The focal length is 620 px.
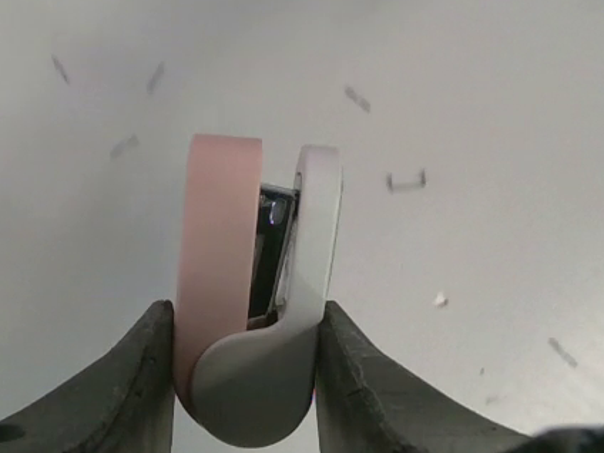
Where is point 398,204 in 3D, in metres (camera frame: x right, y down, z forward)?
(0.035, -0.008, 0.234)

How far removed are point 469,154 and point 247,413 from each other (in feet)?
0.479

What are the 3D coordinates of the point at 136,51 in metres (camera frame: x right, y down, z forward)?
(-0.068, -0.071, 0.248)

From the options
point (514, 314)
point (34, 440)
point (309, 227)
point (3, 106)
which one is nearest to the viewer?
point (34, 440)

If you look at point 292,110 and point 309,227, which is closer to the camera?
point 309,227

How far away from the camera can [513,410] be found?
0.219 metres

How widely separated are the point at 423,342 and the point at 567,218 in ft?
0.227

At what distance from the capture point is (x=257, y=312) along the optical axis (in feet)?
0.431

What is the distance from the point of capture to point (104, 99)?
0.806 feet

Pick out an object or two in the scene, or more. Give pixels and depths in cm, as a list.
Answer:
- stapler (221,242): 12.5 cm

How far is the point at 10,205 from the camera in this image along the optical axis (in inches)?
9.42

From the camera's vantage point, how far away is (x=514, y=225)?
0.756ft

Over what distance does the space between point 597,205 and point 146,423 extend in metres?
0.194

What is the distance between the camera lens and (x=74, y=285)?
233 mm

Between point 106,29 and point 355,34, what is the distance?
102mm

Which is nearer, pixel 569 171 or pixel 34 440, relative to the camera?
pixel 34 440

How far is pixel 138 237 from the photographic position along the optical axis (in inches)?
9.25

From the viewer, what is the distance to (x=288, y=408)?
0.426ft
